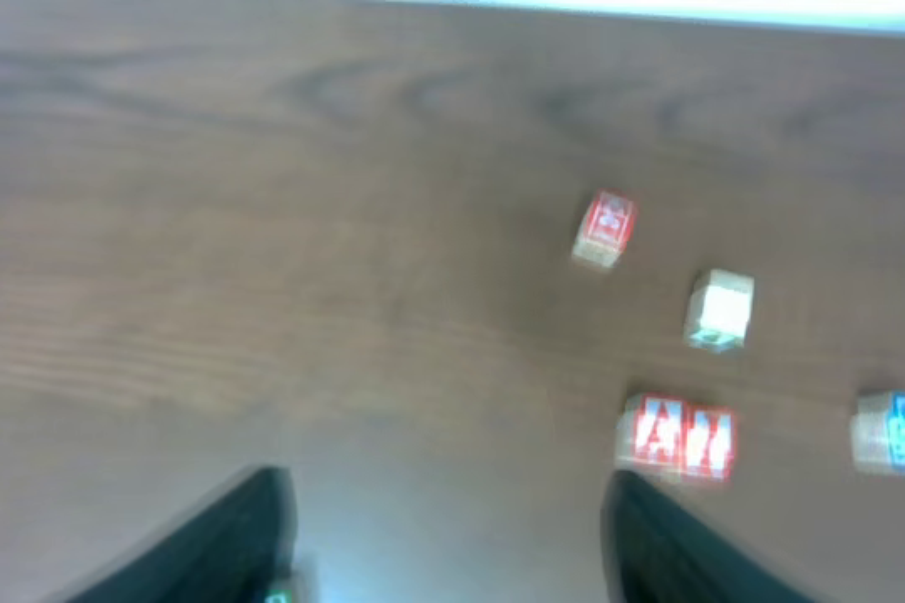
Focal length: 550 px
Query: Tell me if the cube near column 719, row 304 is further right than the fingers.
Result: Yes
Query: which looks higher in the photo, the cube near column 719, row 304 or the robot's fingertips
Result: The cube near column 719, row 304
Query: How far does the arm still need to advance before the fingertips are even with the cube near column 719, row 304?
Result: 24.8 cm
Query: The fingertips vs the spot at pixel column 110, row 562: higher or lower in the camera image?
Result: Higher
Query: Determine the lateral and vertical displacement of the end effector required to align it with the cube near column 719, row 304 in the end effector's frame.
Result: Right by 18.1 cm and down by 8.6 cm
